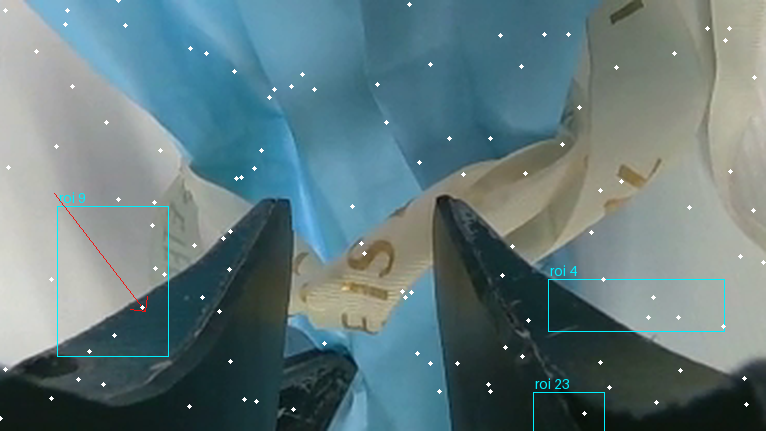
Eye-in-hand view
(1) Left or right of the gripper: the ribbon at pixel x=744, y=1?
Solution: right
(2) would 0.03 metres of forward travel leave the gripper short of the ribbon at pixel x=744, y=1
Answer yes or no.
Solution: Yes.
